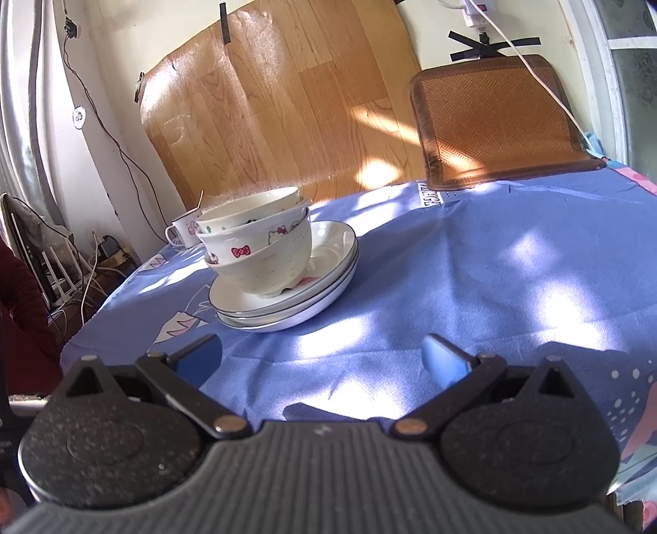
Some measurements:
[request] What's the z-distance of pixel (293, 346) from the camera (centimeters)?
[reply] 27.6 centimeters.
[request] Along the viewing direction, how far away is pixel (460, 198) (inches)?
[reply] 16.5 inches.
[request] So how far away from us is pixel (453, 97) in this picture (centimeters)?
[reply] 53.4 centimeters.
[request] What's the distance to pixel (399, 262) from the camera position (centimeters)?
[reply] 32.4 centimeters.
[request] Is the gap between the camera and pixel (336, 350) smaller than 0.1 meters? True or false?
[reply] False.
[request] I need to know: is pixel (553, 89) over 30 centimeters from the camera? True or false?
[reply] True.
